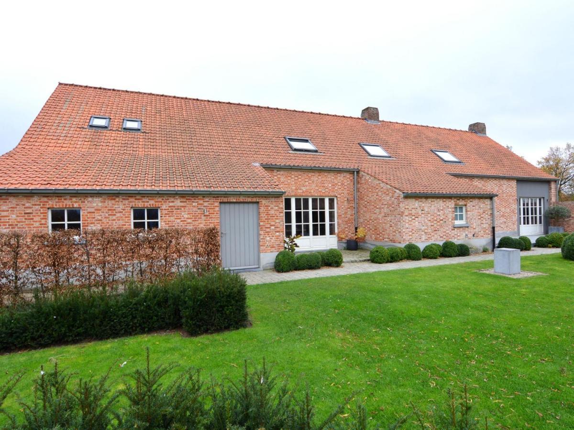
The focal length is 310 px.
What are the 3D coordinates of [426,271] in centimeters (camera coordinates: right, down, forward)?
(446, 179, 991)

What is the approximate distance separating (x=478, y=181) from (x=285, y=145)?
421 inches

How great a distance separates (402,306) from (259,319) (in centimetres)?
289

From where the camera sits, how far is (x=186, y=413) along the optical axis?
6.51 ft

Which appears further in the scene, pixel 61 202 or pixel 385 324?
pixel 61 202

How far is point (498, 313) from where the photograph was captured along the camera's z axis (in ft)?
19.0

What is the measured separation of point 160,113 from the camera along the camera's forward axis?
1401cm

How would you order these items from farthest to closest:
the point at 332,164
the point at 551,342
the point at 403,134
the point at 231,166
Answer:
the point at 403,134, the point at 332,164, the point at 231,166, the point at 551,342

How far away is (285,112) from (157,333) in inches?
567

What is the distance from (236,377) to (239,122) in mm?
13196

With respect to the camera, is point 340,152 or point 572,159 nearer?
point 340,152

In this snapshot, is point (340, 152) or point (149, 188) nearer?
point (149, 188)

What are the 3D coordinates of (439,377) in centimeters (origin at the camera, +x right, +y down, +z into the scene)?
(180, 191, 366)

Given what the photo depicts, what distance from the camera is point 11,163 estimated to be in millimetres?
9312

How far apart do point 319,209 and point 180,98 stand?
29.5 ft

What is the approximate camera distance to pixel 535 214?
18391 millimetres

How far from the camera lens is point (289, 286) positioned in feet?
26.9

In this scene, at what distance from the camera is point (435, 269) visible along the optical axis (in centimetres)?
1013

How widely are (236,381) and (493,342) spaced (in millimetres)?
3759

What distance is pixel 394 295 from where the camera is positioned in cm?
700

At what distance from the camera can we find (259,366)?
3.96 meters

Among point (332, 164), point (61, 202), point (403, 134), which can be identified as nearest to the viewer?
point (61, 202)

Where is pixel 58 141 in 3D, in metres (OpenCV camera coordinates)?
(-8.05, -2.58, 10.95)
